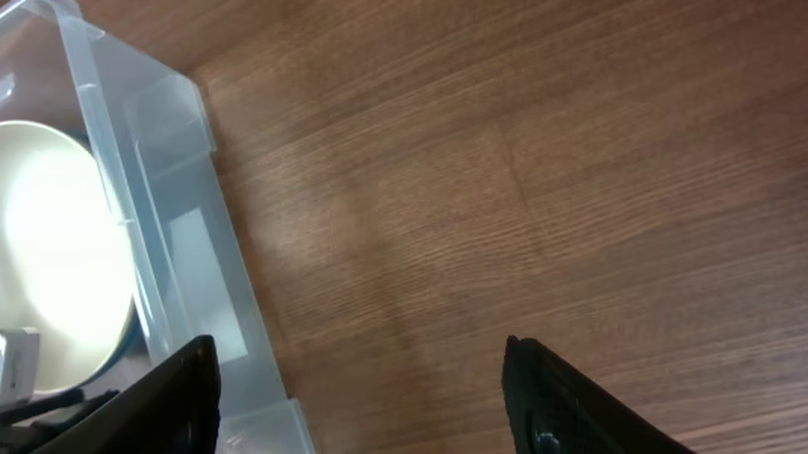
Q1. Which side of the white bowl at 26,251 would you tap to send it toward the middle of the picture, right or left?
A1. left

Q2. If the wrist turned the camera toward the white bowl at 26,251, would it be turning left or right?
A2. left

